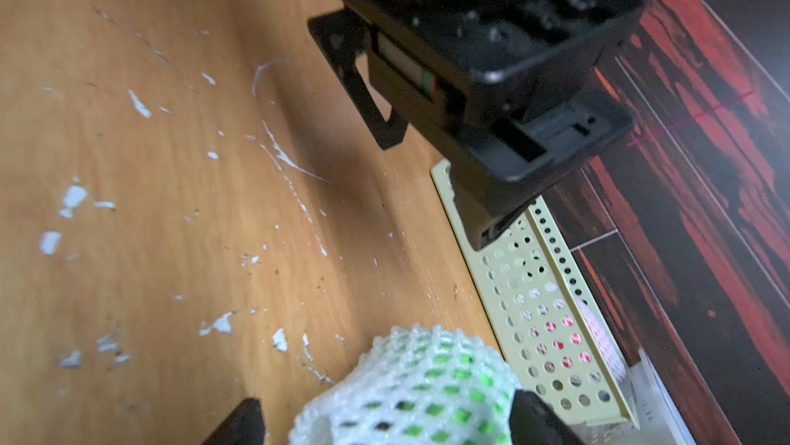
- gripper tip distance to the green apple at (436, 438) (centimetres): 2
